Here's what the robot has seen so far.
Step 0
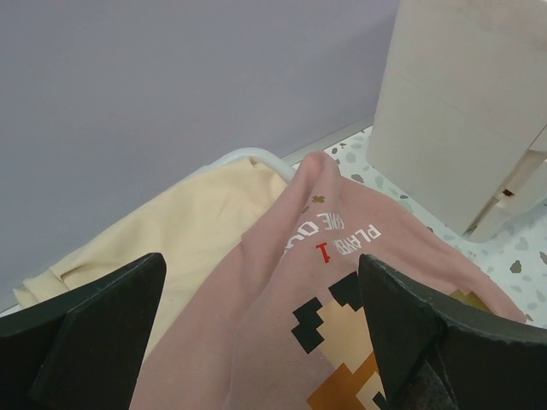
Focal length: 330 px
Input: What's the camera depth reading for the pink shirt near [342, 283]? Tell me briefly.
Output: Around 21.2 centimetres.
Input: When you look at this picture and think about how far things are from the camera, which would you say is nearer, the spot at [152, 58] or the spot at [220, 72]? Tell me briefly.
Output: Looks like the spot at [152, 58].
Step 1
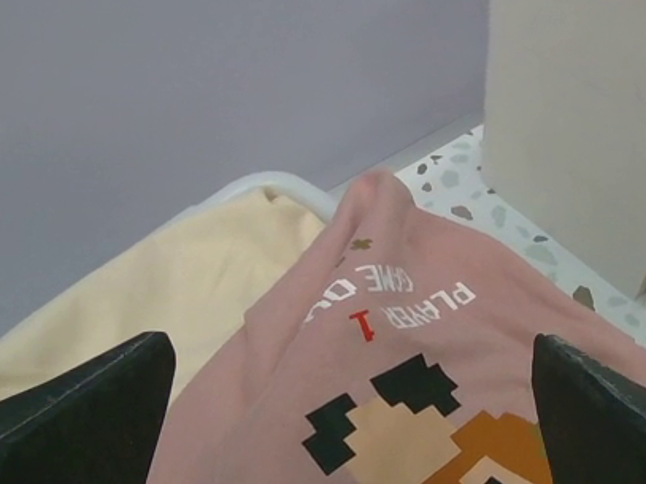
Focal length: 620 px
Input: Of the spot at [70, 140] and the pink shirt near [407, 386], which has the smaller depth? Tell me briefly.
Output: The pink shirt near [407, 386], I think.
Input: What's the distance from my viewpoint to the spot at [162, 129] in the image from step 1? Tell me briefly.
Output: Looks like 43.9 centimetres.
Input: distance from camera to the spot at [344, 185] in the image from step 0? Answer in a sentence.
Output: It's 31.1 centimetres away.
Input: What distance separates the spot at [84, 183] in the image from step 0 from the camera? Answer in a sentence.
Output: I'd estimate 37.2 centimetres.
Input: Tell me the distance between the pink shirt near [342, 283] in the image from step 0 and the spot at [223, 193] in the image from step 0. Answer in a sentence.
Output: I'd say 16.9 centimetres.
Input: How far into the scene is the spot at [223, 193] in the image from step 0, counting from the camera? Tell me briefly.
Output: Depth: 33.6 centimetres.
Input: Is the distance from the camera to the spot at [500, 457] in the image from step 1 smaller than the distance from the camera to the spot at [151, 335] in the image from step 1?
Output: No.
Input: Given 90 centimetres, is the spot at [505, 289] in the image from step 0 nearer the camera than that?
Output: Yes.
